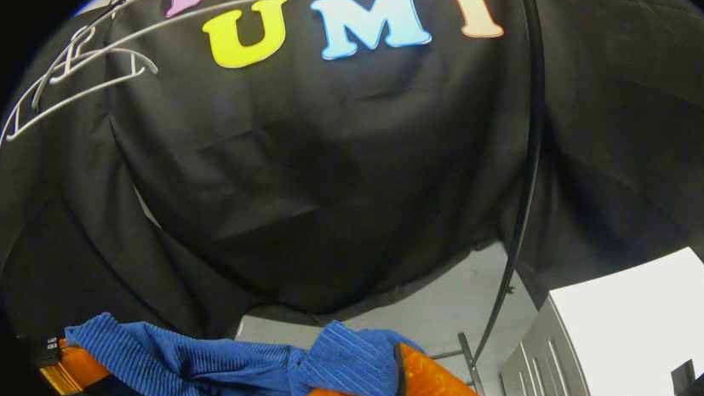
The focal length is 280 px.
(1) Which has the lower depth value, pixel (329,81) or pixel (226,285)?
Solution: pixel (329,81)
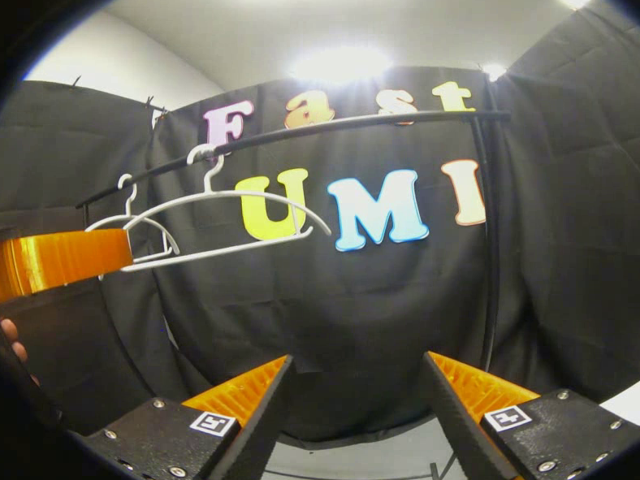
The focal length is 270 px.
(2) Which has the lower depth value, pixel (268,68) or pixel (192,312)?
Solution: pixel (192,312)
